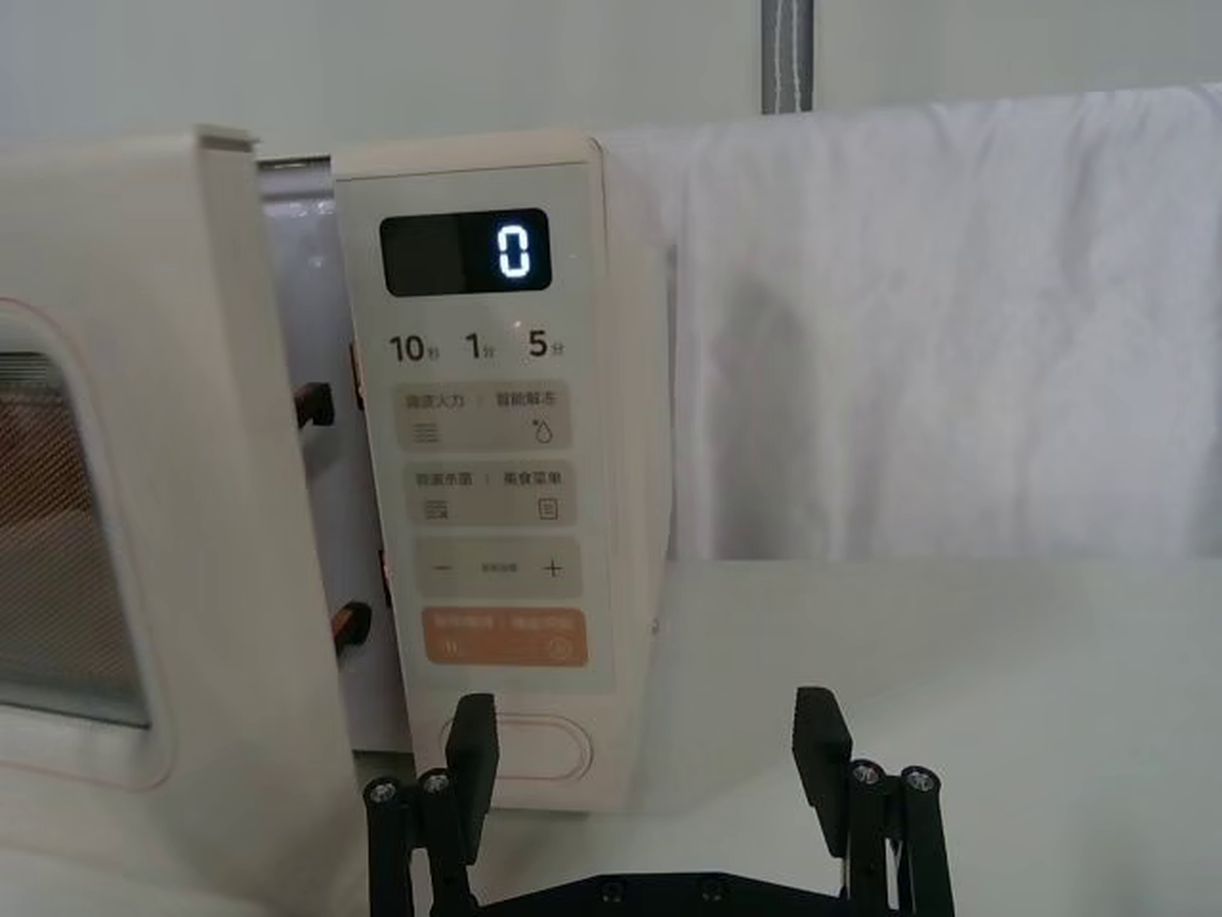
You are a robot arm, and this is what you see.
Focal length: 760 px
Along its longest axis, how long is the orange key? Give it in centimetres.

5.7 centimeters

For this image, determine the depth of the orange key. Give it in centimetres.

26.1 centimeters

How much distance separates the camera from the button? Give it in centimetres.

27.4 centimeters

